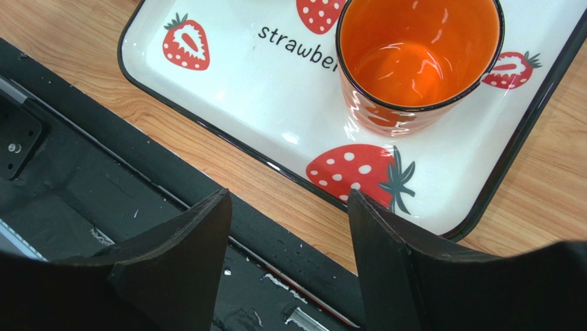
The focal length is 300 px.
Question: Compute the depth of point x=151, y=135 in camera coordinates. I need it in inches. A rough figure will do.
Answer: 11

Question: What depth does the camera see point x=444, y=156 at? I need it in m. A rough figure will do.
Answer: 0.23

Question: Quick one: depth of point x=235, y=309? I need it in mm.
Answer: 251

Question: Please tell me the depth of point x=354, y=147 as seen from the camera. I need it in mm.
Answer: 247

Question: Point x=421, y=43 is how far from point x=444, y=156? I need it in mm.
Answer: 91

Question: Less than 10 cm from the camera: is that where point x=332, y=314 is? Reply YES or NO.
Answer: NO

